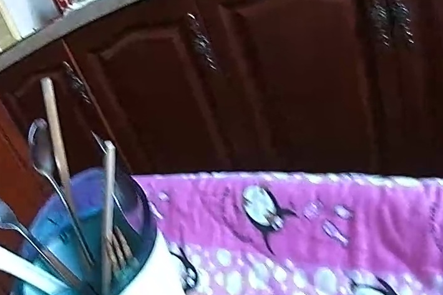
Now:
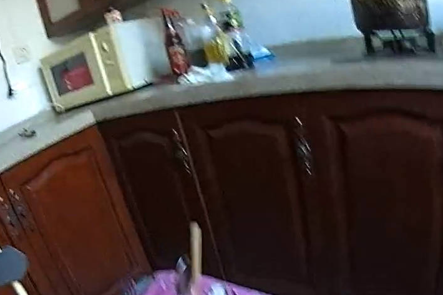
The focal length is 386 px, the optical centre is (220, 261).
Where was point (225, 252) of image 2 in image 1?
hidden
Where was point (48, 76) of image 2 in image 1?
out of view
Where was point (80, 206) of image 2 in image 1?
out of view
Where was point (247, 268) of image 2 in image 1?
hidden
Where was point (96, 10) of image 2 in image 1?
out of view
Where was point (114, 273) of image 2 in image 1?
hidden
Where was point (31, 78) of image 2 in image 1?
out of view
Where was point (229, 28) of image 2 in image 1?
out of view
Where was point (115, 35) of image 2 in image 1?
out of view
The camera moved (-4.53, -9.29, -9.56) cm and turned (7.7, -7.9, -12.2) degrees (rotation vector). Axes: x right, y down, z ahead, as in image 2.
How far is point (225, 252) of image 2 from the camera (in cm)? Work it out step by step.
Same point in image 1: hidden, so can't triangulate
Depth by eye: about 133.0 cm
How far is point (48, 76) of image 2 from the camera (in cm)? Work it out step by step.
Same point in image 1: out of view, so can't triangulate
Depth by eye: about 151.7 cm
